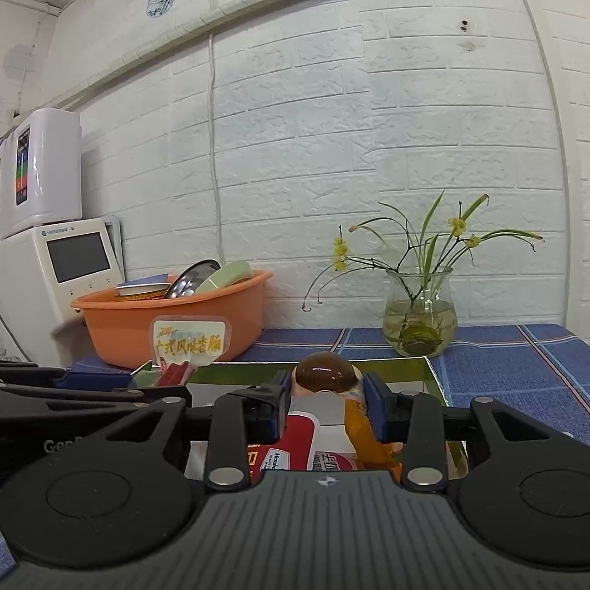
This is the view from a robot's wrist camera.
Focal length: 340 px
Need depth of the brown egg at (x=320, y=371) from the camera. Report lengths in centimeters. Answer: Around 13.6 centimeters.
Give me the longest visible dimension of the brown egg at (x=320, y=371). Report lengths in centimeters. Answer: around 2.5 centimeters
